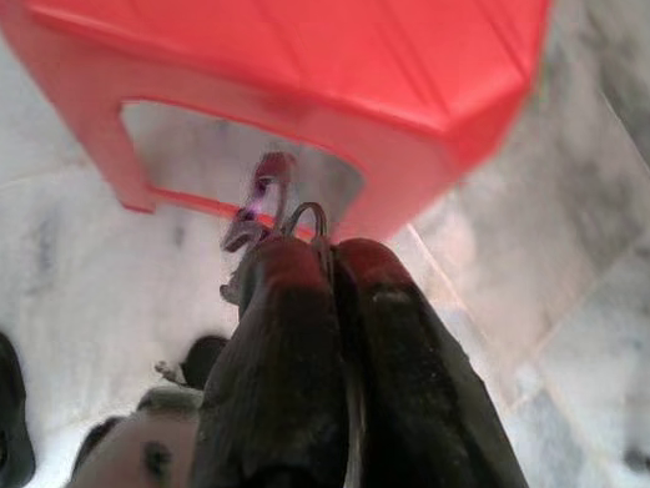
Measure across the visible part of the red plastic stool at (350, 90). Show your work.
Physical size ≈ 26.5 cm
Opposite edges: (44, 90), (527, 90)
Size in the image = 527 − 44 = 483 px
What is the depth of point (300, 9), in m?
0.223
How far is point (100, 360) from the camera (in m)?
0.631
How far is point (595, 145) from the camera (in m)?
0.736
